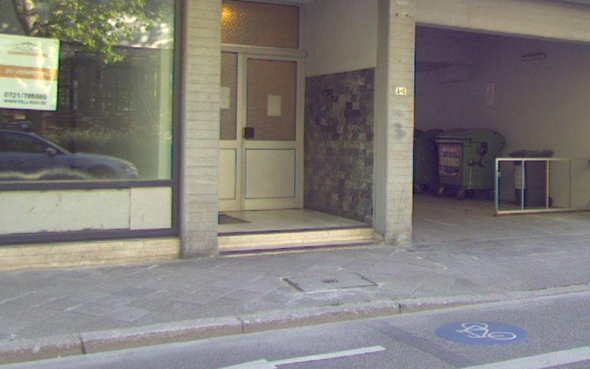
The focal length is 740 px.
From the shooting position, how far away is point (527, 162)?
45.5ft

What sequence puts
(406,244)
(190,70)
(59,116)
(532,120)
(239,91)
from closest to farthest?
1. (190,70)
2. (406,244)
3. (239,91)
4. (532,120)
5. (59,116)

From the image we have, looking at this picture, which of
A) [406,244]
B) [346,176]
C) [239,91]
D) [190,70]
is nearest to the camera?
[190,70]

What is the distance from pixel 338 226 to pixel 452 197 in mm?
5478

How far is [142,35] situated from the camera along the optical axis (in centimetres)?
948

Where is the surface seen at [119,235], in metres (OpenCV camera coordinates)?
(-1.82, 0.51, 8.20)

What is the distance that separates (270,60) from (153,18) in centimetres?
387

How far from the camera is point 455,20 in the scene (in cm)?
1031

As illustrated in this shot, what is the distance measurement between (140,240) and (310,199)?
3.87m

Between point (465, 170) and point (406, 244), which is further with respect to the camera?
point (465, 170)

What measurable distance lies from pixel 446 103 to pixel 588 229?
7164 mm

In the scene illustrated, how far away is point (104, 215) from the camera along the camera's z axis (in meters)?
8.20

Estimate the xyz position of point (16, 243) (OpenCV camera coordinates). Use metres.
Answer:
(-2.73, 0.55, 7.86)

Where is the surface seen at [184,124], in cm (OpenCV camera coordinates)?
(-119, -64, 832)

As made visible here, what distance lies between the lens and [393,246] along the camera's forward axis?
9.11 meters

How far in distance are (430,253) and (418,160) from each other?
7744mm

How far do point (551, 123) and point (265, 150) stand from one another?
605 cm

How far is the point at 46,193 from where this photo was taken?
7.96 metres

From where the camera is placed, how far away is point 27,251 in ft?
26.0

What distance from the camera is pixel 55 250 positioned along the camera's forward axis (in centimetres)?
803

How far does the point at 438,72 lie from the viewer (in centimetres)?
1690

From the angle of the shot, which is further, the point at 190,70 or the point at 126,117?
the point at 126,117

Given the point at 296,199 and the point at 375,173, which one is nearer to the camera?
the point at 375,173
